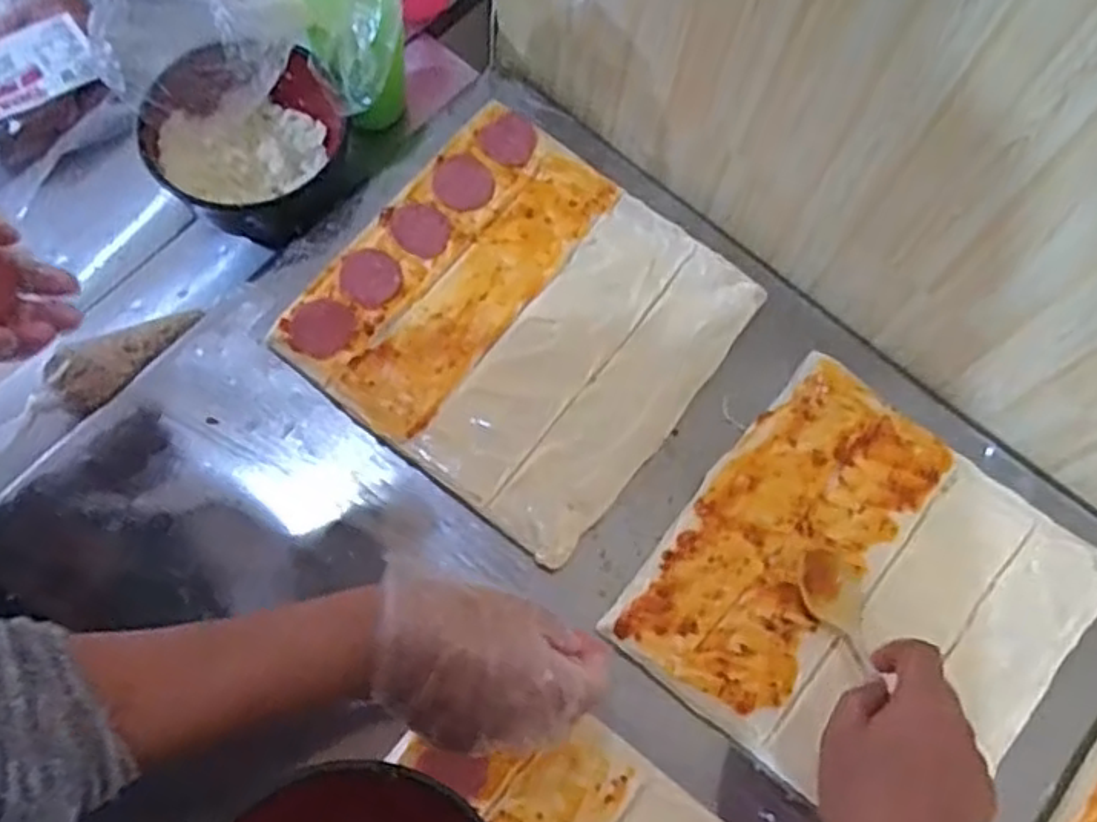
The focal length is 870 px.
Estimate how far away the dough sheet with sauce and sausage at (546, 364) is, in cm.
59.7
